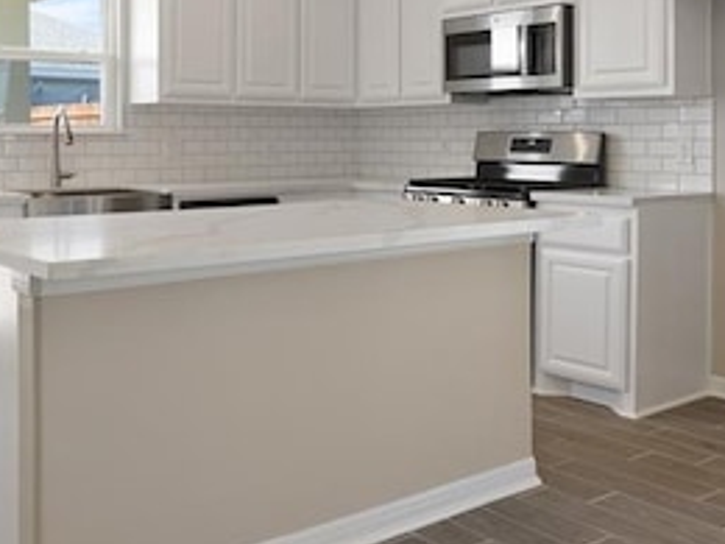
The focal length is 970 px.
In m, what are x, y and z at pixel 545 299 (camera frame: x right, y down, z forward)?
(0.82, 0.11, 4.67)

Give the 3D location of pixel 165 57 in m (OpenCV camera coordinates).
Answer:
(-1.03, -1.13, 4.94)

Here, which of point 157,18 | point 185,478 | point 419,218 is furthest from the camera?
point 157,18

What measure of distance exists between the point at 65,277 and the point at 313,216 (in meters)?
1.12

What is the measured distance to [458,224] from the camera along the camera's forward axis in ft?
9.51

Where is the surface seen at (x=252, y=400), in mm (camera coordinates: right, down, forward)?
(-302, 339, 2641)

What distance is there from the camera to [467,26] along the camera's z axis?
16.7 feet

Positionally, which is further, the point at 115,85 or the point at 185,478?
the point at 115,85

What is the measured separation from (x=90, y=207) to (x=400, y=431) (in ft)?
6.87

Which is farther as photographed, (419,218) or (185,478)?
(419,218)

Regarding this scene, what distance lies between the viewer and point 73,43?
498 centimetres

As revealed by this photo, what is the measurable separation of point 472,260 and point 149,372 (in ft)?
4.03

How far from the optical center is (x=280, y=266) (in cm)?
265

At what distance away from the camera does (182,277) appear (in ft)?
7.95

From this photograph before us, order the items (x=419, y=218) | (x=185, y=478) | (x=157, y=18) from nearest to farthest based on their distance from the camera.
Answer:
(x=185, y=478)
(x=419, y=218)
(x=157, y=18)

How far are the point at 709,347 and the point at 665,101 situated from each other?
3.74 ft

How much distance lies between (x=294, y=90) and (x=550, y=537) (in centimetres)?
321

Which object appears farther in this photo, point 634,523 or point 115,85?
point 115,85

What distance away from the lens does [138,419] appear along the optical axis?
241cm

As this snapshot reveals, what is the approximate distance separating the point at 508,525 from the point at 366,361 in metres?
0.69

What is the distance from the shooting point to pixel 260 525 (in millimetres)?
2696

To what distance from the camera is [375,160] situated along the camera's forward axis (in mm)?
6273

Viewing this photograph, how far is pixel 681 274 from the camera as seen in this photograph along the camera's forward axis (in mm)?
4546
